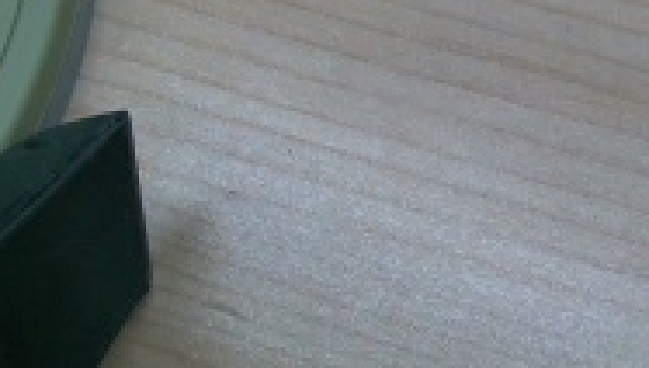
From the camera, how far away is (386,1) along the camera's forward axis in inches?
4.33

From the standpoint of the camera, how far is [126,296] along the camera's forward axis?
0.286 feet

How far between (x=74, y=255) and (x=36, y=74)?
3.9 cm

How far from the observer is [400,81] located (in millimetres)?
105

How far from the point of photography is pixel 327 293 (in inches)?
3.82

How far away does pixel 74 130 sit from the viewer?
0.081m

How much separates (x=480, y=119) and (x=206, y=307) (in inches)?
1.68

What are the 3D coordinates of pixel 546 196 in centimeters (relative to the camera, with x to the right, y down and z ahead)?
(2.9, 0.2, 9.7)

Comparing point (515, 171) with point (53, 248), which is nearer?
point (53, 248)

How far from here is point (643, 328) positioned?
8.9 centimetres

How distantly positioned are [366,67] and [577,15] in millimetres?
32

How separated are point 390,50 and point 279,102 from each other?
0.017 metres

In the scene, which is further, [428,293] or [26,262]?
[428,293]

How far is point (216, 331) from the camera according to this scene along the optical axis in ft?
0.320

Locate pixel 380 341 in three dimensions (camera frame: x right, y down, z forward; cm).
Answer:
(0.7, 1.9, 9.4)

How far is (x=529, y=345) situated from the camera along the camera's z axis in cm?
9.1

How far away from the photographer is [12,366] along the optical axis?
6.8cm

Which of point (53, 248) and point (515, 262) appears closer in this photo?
point (53, 248)

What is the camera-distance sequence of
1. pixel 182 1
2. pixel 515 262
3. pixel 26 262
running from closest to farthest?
pixel 26 262 < pixel 515 262 < pixel 182 1

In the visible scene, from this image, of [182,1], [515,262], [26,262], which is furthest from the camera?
[182,1]

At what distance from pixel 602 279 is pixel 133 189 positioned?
5.6 cm

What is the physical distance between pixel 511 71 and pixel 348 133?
0.025 metres

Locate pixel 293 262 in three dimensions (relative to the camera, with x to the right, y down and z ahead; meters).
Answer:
(-0.003, 0.010, 0.099)
